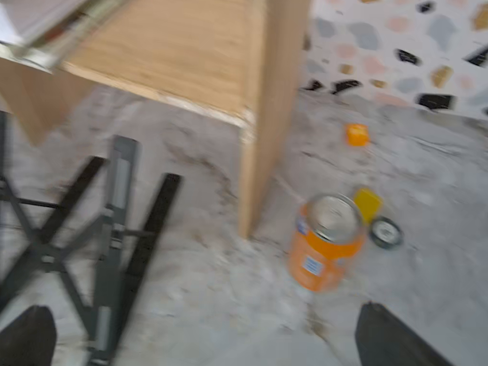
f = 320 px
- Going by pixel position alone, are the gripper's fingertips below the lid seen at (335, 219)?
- Yes.
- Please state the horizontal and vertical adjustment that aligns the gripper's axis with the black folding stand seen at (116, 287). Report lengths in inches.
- Move the gripper 4 inches to the left and 7 inches down.
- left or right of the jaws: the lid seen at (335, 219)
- Hmm, right.
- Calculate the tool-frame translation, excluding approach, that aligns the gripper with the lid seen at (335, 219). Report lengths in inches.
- The sideways and vertical offset from the gripper's axis to the lid seen at (335, 219) is 5 inches to the right and 5 inches down.
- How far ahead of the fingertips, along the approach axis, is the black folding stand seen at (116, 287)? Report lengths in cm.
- About 17 centimeters along the axis.
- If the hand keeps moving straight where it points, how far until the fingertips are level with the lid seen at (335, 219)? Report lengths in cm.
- Around 19 centimeters to go.
